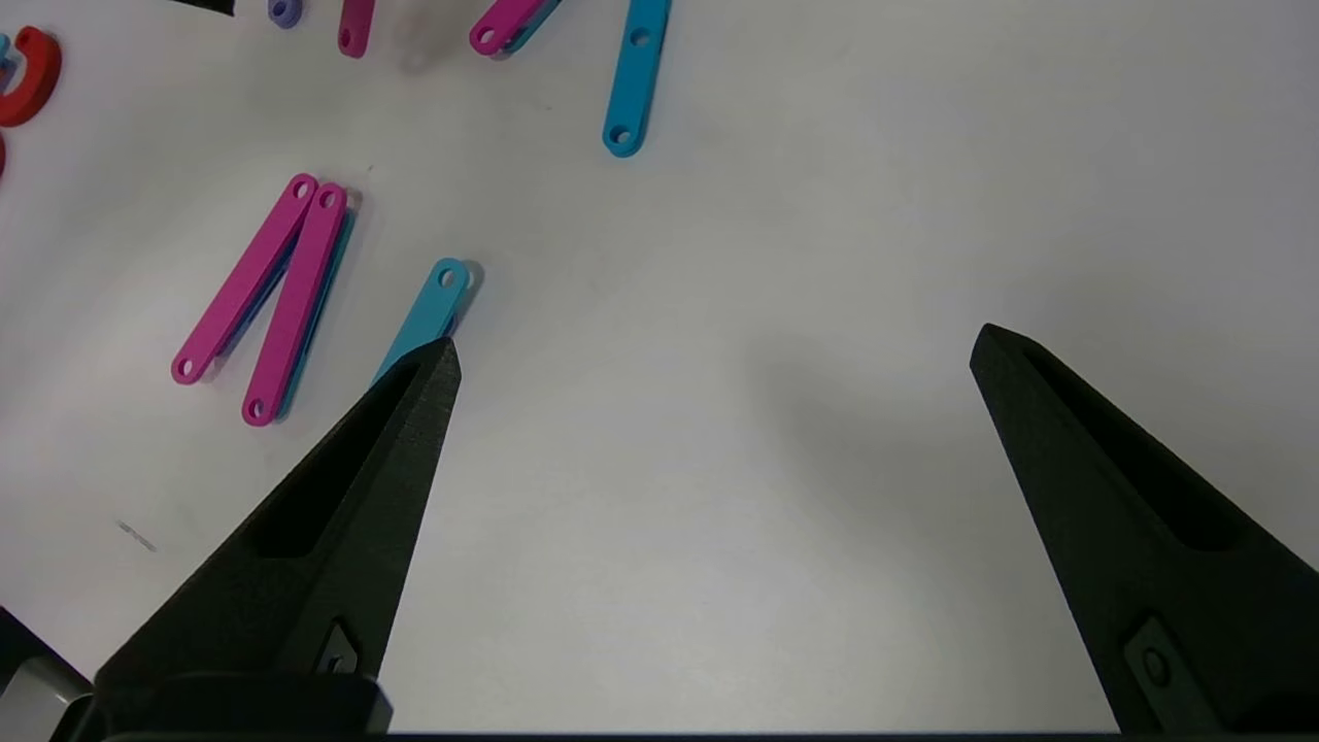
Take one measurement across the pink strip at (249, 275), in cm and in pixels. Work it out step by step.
Real span ~ 12.9 cm
Endpoints: (179, 382), (314, 178)
Span in pixels = sqrt((314 - 179)**2 + (382 - 178)**2) = 245 px
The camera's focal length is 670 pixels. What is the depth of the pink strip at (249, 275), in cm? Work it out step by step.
Depth = focal length * real span / span in pixels = 670 * 12.9 / 245 = 35.3 cm
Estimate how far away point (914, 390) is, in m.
0.255
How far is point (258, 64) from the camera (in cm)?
39.7
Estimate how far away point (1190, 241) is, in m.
0.240
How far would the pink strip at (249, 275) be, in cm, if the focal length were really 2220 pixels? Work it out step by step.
Depth = focal length * real span / span in pixels = 2220 * 12.9 / 245 = 116.9 cm
